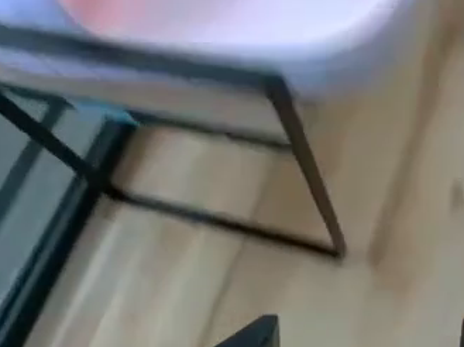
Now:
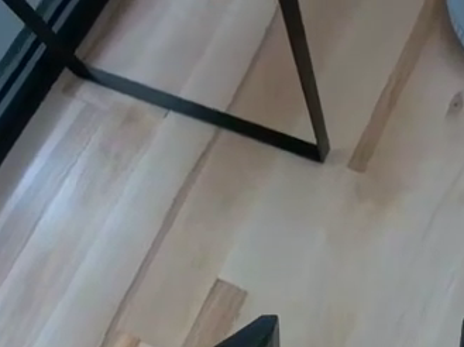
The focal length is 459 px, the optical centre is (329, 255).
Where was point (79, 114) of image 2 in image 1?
[120, 236]
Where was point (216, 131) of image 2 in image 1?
[243, 239]
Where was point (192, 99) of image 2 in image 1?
[218, 209]
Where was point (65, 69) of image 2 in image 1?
[102, 194]
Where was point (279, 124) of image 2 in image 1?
[299, 227]
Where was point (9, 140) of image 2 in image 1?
[60, 265]
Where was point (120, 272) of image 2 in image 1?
out of view
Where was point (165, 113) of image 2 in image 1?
[196, 227]
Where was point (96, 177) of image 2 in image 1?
[140, 291]
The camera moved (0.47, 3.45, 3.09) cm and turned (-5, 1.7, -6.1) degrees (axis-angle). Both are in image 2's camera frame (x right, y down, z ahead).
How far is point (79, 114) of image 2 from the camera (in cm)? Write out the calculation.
Same point in image 1: (120, 236)
Lens distortion: small
With the camera's turn undone = (120, 236) rotated by (5, -1.7, 6.1) degrees = (107, 172)
Disparity in y = 172 - 114 = 58 px
Pixels from centre = 172 - 255 = -83 px
Depth = (focal length · move down - pixels from centre · move ahead) / disparity = (459 · 3.45 - (-83) · 3.09) / 58 = (1583.55 - (-256.47)) / 58 = 1840.02 / 58 = 31.7 cm
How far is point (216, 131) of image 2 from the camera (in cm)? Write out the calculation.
Same point in image 1: (243, 239)
Lens distortion: small
With the camera's turn undone = (243, 239) rotated by (5, -1.7, 6.1) degrees = (232, 189)
Disparity in y = 189 - 131 = 58 px
Pixels from centre = 189 - 255 = -66 px
Depth = (focal length · move down - pixels from centre · move ahead) / disparity = (459 · 3.45 - (-66) · 3.09) / 58 = (1583.55 - (-203.94)) / 58 = 1787.49 / 58 = 30.8 cm
